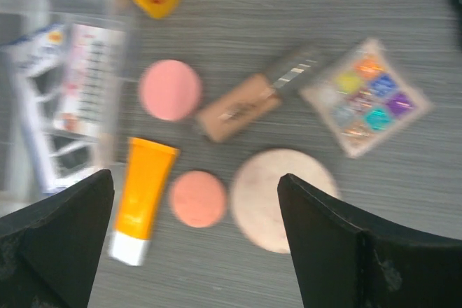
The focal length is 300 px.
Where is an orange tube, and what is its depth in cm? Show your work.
Location: (142, 189)
Edge pixels: (117, 259), (155, 142)
Apparent span = sqrt((155 - 117)**2 + (259 - 142)**2) = 123 px
Real span ~ 11.9 cm
Depth = focal length * real span / apparent span = 300 * 11.9 / 123 = 29.0 cm
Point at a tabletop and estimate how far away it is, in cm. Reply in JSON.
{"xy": [397, 203], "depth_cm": 24.7}
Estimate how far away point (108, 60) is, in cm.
29.6
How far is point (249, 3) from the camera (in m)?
0.27
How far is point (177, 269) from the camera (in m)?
0.29
